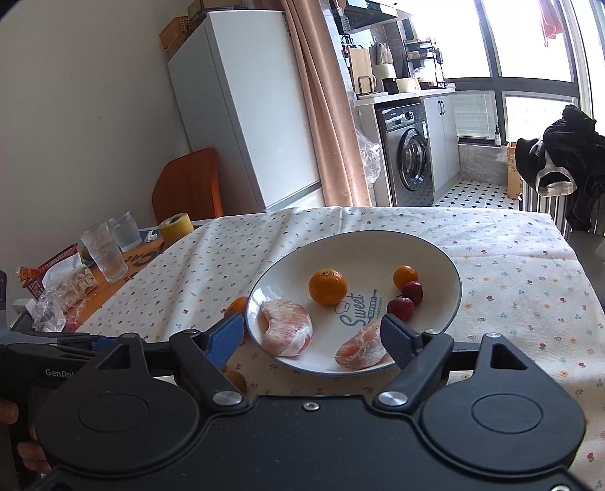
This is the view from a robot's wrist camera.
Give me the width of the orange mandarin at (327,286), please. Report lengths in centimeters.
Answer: 3.9 centimeters
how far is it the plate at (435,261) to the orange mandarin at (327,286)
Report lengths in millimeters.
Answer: 114 millimeters
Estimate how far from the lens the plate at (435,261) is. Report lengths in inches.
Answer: 10.6 inches
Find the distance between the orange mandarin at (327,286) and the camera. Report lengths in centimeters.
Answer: 28.0 centimeters
